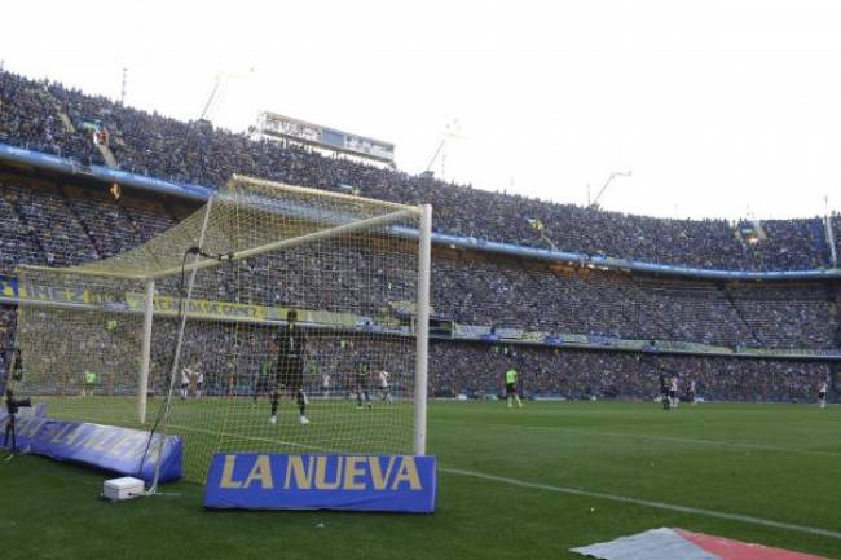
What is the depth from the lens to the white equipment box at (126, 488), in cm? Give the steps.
Edge pixels: (101, 491), (145, 485)
Physical span across the line of sight ≈ 42.1 cm
Apparent span = sqrt((145 - 101)^2 + (491 - 485)^2) = 44 px
Focal length ≈ 700 px
Distance from the camera = focal length * physical span / apparent span = 700 * 42.1 / 44 = 669.8 cm
